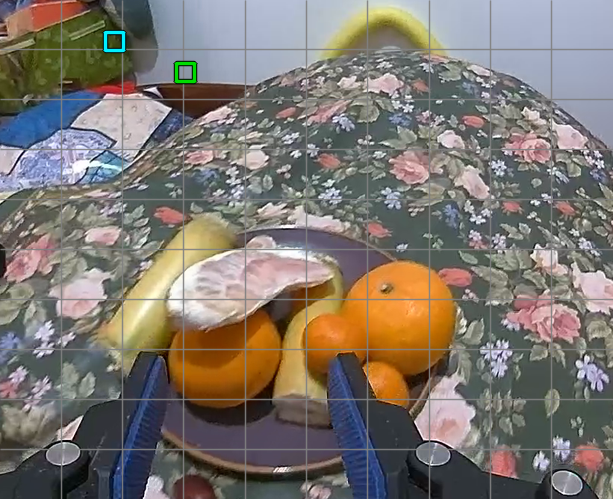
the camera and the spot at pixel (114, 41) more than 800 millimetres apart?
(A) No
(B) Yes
(B) Yes
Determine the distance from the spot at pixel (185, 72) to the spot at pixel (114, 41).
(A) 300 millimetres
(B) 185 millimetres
(A) 300 millimetres
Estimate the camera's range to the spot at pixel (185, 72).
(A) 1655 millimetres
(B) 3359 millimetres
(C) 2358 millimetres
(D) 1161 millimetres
(A) 1655 millimetres
